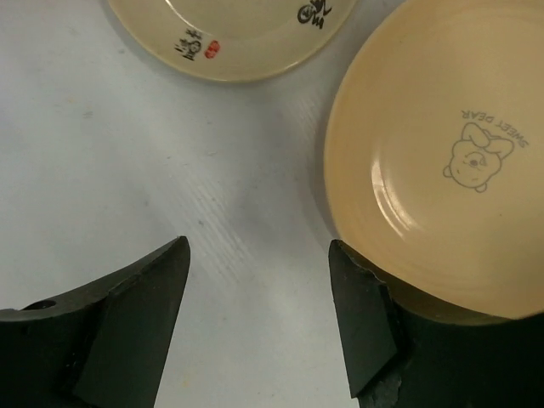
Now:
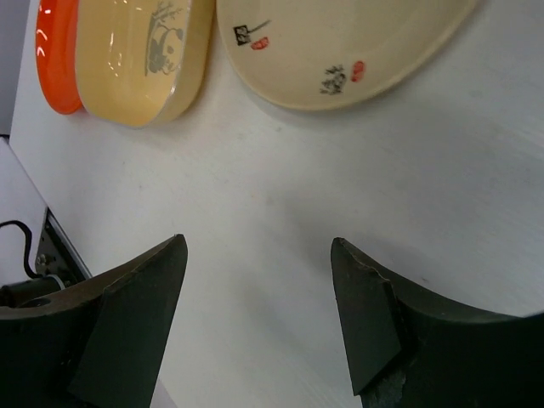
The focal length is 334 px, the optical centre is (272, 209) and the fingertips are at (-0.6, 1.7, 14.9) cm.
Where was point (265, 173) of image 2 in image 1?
[93, 85]
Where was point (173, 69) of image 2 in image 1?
out of view
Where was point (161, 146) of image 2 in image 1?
out of view
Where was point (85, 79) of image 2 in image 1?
out of view
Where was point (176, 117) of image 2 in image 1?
out of view
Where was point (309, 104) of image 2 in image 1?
[162, 54]
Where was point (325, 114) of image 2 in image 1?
[172, 70]
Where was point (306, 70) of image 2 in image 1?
[168, 14]
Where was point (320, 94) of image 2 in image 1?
[174, 50]
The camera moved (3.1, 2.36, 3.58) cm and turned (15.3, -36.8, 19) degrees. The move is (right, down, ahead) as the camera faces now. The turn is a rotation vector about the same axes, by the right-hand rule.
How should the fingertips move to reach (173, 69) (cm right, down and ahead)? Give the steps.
In image 1: out of view, so can't triangulate
Estimated depth ≈ 25.5 cm
Right of the camera = (x − centre x) × depth ÷ focal length = (173 − 272) × 25.5 ÷ 334 = -7.6 cm
Down from the camera = (y − centre y) × depth ÷ focal length = (69 − 209) × 25.5 ÷ 334 = -10.7 cm
From the fingertips = (right, down, depth) − fingertips = (-7.6, -10.7, 25.5) − (-0.6, 1.7, 14.9) = (-7.0, -12.4, 10.6) cm
Would the fingertips close on that exact spot? no
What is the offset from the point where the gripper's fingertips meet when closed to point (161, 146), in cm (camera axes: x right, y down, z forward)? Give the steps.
In image 1: out of view, so can't triangulate
Estimated depth ≈ 27.3 cm
Right of the camera = (x − centre x) × depth ÷ focal length = (161 − 272) × 27.3 ÷ 334 = -9.1 cm
Down from the camera = (y − centre y) × depth ÷ focal length = (146 − 209) × 27.3 ÷ 334 = -5.1 cm
From the fingertips = (right, down, depth) − fingertips = (-9.1, -5.1, 27.3) − (-0.6, 1.7, 14.9) = (-8.5, -6.8, 12.4) cm
Would the fingertips close on that exact spot? no
